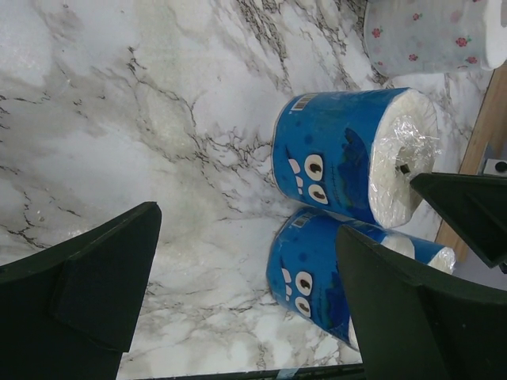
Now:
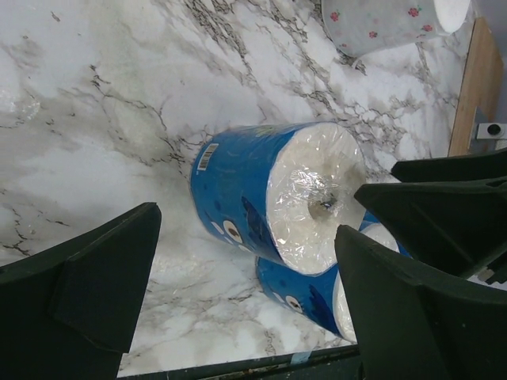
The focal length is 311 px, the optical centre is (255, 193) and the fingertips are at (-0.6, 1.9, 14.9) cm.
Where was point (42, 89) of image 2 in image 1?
[74, 66]
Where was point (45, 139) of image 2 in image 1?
[69, 120]
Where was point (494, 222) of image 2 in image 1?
out of view
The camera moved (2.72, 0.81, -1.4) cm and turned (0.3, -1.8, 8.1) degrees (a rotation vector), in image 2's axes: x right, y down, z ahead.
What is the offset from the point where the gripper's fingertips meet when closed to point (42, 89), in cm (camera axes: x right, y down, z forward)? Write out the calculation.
In image 1: (74, 66)
Lens distortion: small
Corrected for the turn = (74, 66) rotated by (-0.3, 1.8, -8.1) degrees = (72, 96)
Shift in x = 72 - 42 = 30 px
Pixels from centre = 72 - 255 = -183 px
Depth = (focal length * move right - pixels from centre * move ahead) / shift = (311 * 2.72 - (-183) * (-1.4)) / 30 = (845.92 - 256.2) / 30 = 589.72 / 30 = 19.7 cm
Right of the camera: about -13.7 cm
Down from the camera: about -6.7 cm
From the fingertips = (right, down, depth) - fingertips = (-13.7, -6.7, 19.7) - (-0.6, 1.9, 14.9) = (-13.1, -8.6, 4.8) cm
Is that point where the fingertips would close? no
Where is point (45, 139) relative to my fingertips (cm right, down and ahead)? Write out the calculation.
In image 1: (69, 120)
Lens distortion: small
Corrected for the turn = (69, 120) rotated by (-0.3, 1.8, -8.1) degrees = (74, 149)
Shift in x = 74 - 45 = 29 px
Pixels from centre = 74 - 255 = -181 px
Depth = (focal length * move right - pixels from centre * move ahead) / shift = (311 * 2.72 - (-181) * (-1.4)) / 29 = (845.92 - 253.4) / 29 = 592.52 / 29 = 20.4 cm
Right of the camera: about -14.0 cm
Down from the camera: about -3.6 cm
From the fingertips = (right, down, depth) - fingertips = (-14.0, -3.6, 20.4) - (-0.6, 1.9, 14.9) = (-13.4, -5.5, 5.5) cm
Is that point where the fingertips would close? no
